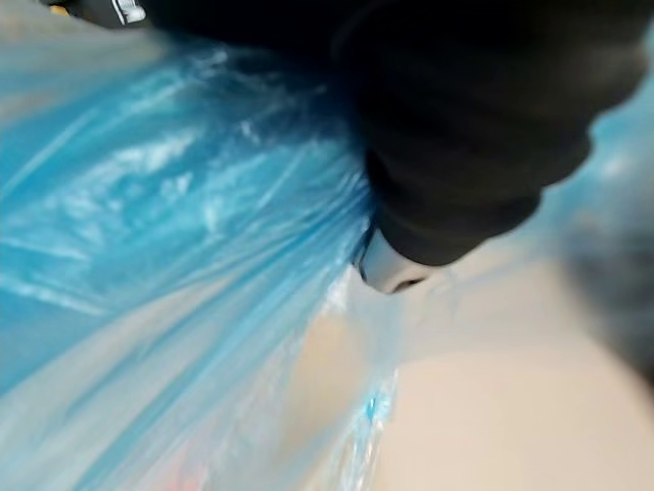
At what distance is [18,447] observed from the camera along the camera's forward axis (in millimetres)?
110

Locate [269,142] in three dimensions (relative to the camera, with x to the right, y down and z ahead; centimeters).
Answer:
(-2.1, -3.6, 9.8)

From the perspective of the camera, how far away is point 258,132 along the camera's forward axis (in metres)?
0.096

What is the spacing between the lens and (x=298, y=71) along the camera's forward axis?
93 mm

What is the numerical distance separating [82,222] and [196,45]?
0.064 m

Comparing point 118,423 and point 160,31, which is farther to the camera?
point 118,423

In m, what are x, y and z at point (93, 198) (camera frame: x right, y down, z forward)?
(-0.073, -0.017, 0.093)

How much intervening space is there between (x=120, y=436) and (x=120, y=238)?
101 millimetres

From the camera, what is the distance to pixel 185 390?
14.5cm

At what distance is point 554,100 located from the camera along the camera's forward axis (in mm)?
120

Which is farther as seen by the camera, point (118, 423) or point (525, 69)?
point (118, 423)

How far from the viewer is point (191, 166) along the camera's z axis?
3.88 inches

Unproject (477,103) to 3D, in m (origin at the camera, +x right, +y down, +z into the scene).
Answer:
(0.049, -0.053, 0.107)

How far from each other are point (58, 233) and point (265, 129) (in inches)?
2.78

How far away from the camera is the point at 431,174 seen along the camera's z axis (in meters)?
0.112

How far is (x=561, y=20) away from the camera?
106 mm

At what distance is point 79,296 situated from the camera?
10.4cm

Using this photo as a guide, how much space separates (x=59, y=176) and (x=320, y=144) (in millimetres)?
77

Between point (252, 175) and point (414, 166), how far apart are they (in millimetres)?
53

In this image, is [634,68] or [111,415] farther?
[111,415]

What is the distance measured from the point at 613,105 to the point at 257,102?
113 millimetres
